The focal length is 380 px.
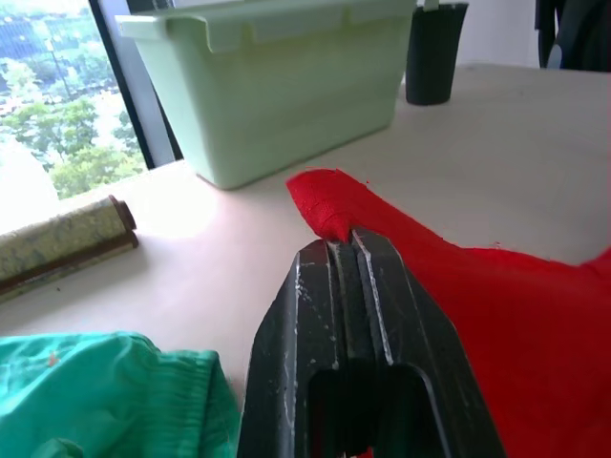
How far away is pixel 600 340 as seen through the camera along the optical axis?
5.40 inches

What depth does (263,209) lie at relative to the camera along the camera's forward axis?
0.978 feet

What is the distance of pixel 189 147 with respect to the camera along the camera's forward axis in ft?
1.129

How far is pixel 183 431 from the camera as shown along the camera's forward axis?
4.93 inches

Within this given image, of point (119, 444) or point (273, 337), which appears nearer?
point (273, 337)

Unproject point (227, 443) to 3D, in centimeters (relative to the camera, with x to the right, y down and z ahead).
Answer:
(-2.7, 7.5, 12.9)

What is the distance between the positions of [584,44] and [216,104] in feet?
2.667

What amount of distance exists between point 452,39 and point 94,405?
49.6 cm

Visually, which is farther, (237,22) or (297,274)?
(237,22)

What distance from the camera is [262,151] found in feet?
1.087

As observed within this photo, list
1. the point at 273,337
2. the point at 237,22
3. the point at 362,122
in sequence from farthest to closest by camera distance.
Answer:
the point at 362,122 → the point at 237,22 → the point at 273,337

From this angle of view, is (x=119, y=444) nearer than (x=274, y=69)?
Yes

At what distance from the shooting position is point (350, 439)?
61 millimetres

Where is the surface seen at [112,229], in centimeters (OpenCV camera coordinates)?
(-13.6, 0.1, 26.1)

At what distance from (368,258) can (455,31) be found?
468mm

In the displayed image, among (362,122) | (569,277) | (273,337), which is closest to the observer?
(273,337)

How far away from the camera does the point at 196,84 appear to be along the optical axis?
0.890 ft

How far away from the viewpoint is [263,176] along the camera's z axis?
13.65 inches

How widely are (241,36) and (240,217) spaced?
0.131 m

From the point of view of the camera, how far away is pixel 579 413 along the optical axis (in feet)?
0.401

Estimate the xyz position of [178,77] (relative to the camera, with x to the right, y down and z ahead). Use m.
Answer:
(-0.095, -0.113, 0.278)

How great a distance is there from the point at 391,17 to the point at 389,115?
0.099 metres
